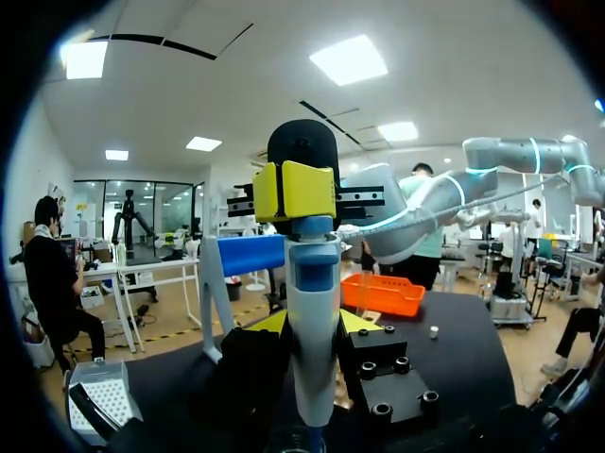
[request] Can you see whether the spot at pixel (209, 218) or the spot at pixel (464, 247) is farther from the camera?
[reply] spot at pixel (209, 218)
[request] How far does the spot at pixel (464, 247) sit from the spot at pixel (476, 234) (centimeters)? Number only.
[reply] 49
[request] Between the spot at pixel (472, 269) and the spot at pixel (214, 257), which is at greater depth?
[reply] spot at pixel (472, 269)
